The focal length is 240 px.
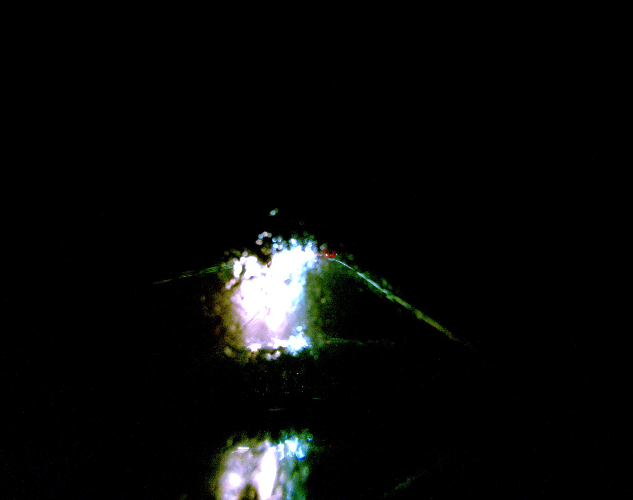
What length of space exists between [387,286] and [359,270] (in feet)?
22.4

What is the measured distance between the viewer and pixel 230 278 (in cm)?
1396

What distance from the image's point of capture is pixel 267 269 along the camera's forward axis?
1437 cm

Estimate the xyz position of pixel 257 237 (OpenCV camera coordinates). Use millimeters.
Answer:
(-11300, -1874, 42209)

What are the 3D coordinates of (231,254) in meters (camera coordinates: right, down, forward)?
(-5.20, 0.35, 13.79)

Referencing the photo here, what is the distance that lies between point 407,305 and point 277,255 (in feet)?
31.4

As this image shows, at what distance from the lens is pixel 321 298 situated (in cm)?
748

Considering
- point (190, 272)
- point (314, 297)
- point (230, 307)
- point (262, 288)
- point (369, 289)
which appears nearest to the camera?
point (230, 307)

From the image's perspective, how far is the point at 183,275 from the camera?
10083 mm

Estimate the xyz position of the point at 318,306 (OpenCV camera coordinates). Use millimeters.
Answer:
(-80, 1605, 6640)

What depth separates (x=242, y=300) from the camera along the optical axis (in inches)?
294

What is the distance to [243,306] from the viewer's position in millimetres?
6720

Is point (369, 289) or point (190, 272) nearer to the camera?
point (369, 289)

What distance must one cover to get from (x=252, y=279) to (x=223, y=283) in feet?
7.08

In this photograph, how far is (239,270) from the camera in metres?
17.5

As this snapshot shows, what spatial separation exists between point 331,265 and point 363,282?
1429cm

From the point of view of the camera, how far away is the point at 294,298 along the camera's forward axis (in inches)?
303

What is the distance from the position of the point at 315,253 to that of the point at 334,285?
1512 cm

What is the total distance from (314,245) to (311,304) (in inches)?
728

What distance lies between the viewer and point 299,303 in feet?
22.1

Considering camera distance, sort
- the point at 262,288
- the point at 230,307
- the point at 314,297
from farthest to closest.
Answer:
1. the point at 262,288
2. the point at 314,297
3. the point at 230,307

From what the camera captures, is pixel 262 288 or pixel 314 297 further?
pixel 262 288
